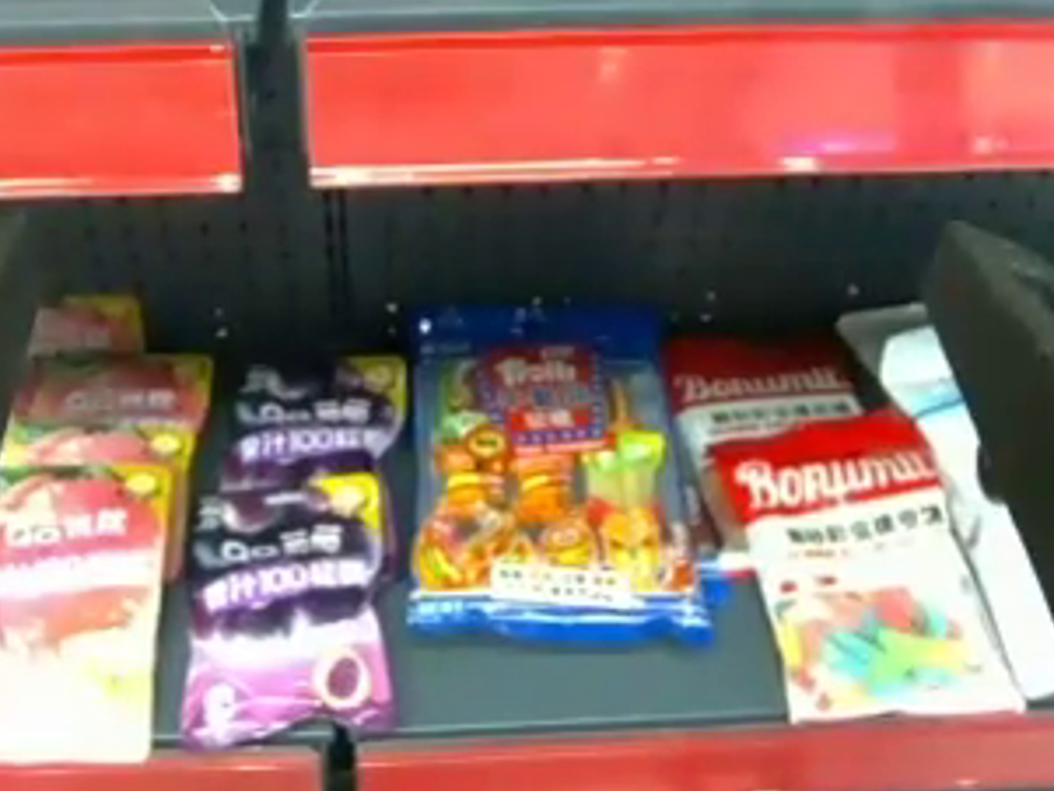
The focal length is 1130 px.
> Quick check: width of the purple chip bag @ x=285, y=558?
About 9.7 centimetres.
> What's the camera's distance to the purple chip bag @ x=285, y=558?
About 63.8 centimetres.
